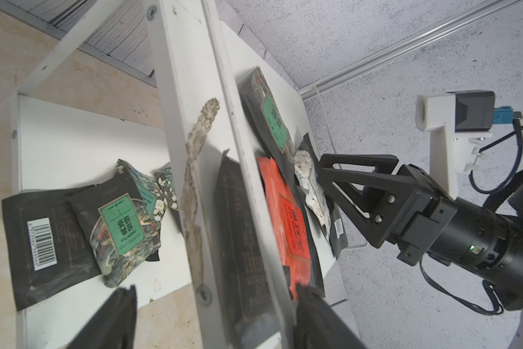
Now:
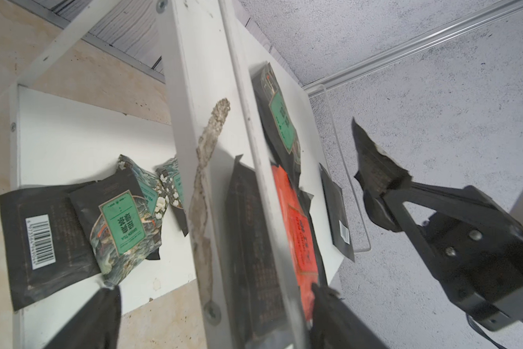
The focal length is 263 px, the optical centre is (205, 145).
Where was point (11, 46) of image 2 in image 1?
[11, 58]
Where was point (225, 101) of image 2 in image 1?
[214, 101]
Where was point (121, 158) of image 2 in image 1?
[120, 162]
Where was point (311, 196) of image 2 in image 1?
[305, 191]
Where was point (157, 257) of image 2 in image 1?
[156, 259]
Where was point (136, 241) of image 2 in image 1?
[135, 243]
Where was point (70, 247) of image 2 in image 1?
[71, 249]
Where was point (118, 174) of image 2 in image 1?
[116, 178]
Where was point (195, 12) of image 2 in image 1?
[183, 18]
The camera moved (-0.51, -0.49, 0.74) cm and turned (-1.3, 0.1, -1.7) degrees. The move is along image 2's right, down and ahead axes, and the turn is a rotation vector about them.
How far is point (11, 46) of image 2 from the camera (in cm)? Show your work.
Match in image 1: (11, 58)
Lens distortion: small, but non-square pixels can throw off triangulation
Estimated depth ≈ 38.0 cm
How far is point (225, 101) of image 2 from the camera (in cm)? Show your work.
Match in image 1: (214, 101)
Lens distortion: small
With the camera's turn undone = (214, 101) rotated by (1.3, -0.1, 1.7) degrees = (215, 95)
Parallax in x = 215 - 225 = -10 px
Pixels from centre = 215 - 205 = 10 px
Depth = (focal length · move right - pixels from centre · move ahead) / parallax = (263 · (-0.51) - 10 · 0.74) / (-10) = (-134.13 - 7.4) / (-10) = -141.53 / (-10) = 14.2 cm
